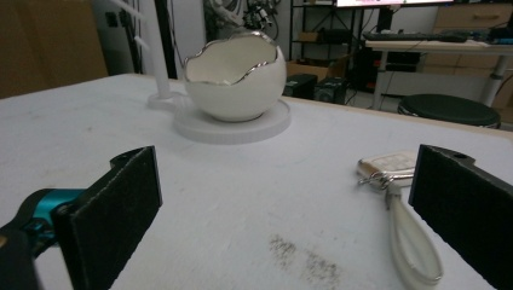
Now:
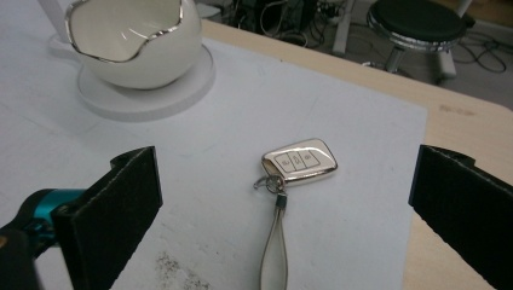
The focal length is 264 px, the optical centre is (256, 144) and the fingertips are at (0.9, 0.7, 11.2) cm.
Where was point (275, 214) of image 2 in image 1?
[389, 204]
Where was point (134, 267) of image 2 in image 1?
[246, 247]
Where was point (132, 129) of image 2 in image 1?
[224, 149]
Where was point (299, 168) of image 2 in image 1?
[400, 168]
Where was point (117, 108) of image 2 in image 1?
[213, 131]
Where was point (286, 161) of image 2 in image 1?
[385, 163]
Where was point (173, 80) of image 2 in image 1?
[259, 114]
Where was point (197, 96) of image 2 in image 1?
[281, 126]
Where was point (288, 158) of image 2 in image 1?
[386, 161]
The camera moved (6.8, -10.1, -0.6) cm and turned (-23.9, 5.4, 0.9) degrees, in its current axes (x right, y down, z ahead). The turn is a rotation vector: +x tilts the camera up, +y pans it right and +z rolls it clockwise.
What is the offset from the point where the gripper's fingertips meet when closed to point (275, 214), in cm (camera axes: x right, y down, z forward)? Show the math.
In image 1: (389, 204)
Lens distortion: small
Without the rotation = (389, 204) rotated by (23.9, -5.4, -0.9) degrees = (358, 90)
Disparity in y = 90 − 214 = -124 px
Pixels from centre = 90 − 144 = -54 px
Depth = (focal length × move down − pixels from centre × move ahead) ÷ disparity = (264 × (-10.1) − (-54) × (-0.6)) ÷ (-124) = (-2666.4 − 32.4) ÷ (-124) = -2698.8 ÷ (-124) = 21.8 cm
Right of the camera = (x − centre x) × depth ÷ focal length = (275 − 256) × 21.8 ÷ 264 = 1.6 cm
Down from the camera = (y − centre y) × depth ÷ focal length = (214 − 144) × 21.8 ÷ 264 = 5.8 cm
Offset = (right, down, depth) − fingertips = (1.6, 5.8, 21.8) − (0.9, 0.7, 11.2) = (0.7, 5.1, 10.6) cm
Is that point where the fingertips would close? no
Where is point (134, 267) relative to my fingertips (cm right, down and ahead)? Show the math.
In image 1: (246, 247)
Lens distortion: small
Without the rotation = (246, 247) rotated by (23.9, -5.4, -0.9) degrees = (223, 133)
Disparity in y = 133 − 267 = -134 px
Pixels from centre = 133 − 144 = -11 px
Depth = (focal length × move down − pixels from centre × move ahead) ÷ disparity = (264 × (-10.1) − (-11) × (-0.6)) ÷ (-134) = (-2666.4 − 6.6) ÷ (-134) = -2673 ÷ (-134) = 19.9 cm
Right of the camera = (x − centre x) × depth ÷ focal length = (134 − 256) × 19.9 ÷ 264 = -9.2 cm
Down from the camera = (y − centre y) × depth ÷ focal length = (267 − 144) × 19.9 ÷ 264 = 9.3 cm
Offset = (right, down, depth) − fingertips = (-9.2, 9.3, 19.9) − (0.9, 0.7, 11.2) = (-10.1, 8.6, 8.7) cm
Is that point where the fingertips would close? no
